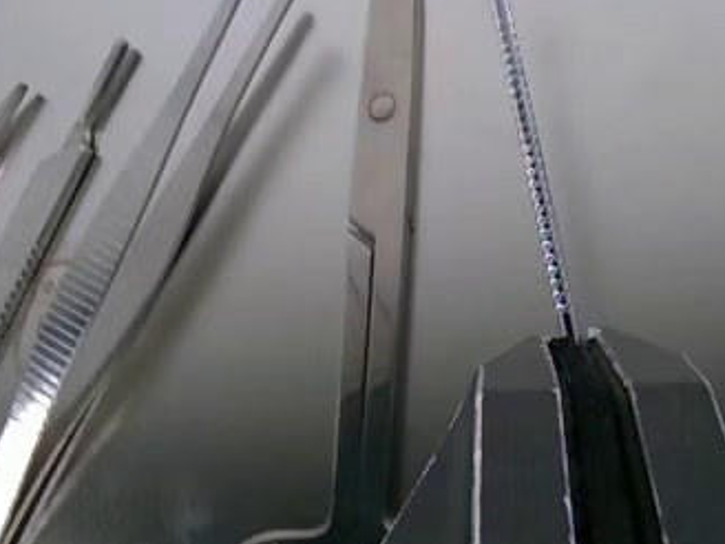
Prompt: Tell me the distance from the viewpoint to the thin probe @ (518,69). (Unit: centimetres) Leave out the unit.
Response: 12.3

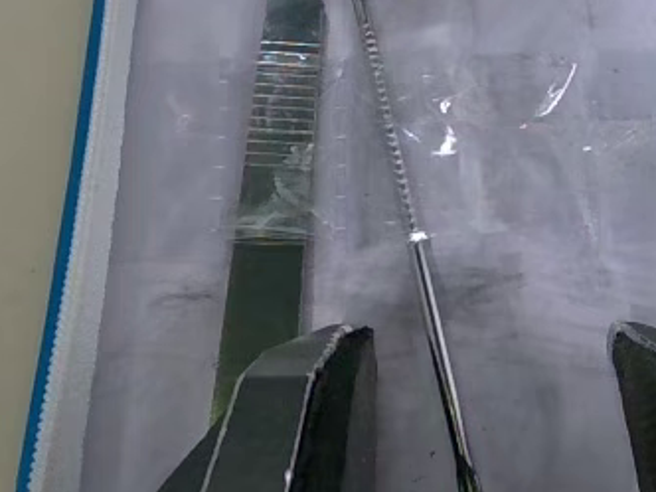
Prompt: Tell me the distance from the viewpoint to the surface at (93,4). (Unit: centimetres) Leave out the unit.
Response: 13.4

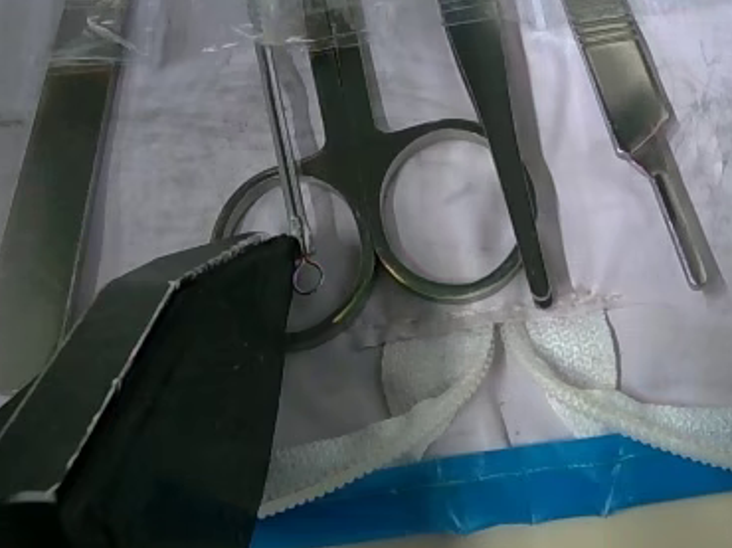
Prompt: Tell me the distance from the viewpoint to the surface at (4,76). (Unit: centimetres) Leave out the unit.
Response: 12.4

